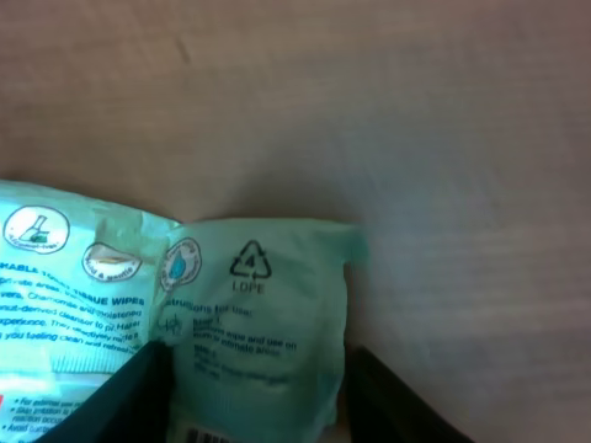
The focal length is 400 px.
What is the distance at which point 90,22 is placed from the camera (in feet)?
0.384

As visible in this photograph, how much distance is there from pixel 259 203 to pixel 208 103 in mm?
33

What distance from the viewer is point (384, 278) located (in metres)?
0.107

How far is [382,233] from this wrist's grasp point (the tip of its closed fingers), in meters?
0.045

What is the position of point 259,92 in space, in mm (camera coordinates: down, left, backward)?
(-37, 10, -113)

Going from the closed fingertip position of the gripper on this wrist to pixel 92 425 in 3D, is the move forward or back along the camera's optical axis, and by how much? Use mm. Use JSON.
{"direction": "back", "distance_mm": 37}

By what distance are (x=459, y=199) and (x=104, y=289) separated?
9.2cm

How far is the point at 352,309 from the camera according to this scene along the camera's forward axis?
106 mm

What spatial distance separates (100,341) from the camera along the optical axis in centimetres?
8.9

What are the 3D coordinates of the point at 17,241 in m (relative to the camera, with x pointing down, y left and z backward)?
(0.005, 0.062, -0.084)

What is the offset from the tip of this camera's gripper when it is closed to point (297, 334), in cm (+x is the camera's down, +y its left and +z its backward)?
(-1.2, -0.7, 1.5)

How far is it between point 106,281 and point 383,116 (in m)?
0.083

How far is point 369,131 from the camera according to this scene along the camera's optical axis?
0.111 meters

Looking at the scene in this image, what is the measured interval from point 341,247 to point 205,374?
0.040 metres

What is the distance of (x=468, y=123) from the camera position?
4.34 inches

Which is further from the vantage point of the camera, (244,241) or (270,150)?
(270,150)

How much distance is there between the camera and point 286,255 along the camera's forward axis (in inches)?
3.28

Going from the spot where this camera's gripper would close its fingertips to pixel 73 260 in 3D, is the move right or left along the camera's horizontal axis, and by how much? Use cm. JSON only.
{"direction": "left", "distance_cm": 4.4}

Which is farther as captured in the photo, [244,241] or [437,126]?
[437,126]

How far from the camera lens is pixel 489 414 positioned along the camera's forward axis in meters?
0.102

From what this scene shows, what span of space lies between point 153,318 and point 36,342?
2.7cm

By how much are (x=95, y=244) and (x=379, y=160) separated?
75 millimetres

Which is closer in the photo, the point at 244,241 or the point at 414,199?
the point at 244,241

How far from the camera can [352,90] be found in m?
0.112

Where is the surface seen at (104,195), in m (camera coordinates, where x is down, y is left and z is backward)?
(-0.008, 0.055, -0.111)
